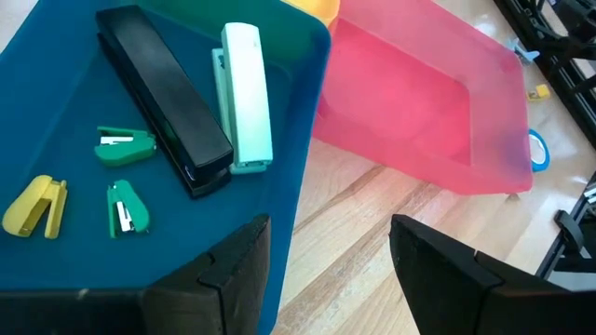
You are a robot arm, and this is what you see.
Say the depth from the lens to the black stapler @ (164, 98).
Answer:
0.201 meters
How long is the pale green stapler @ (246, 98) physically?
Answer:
0.119 meters
